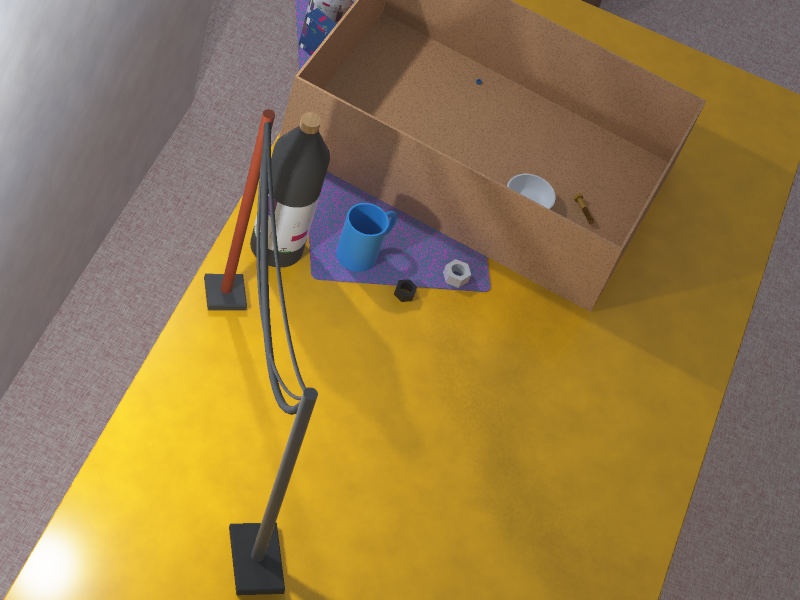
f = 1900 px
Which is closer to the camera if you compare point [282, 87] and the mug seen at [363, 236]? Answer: the mug seen at [363, 236]
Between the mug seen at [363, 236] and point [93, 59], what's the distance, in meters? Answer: approx. 0.61 metres
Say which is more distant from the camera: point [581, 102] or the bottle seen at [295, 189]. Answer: point [581, 102]
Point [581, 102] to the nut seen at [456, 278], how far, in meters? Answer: approx. 0.49 metres
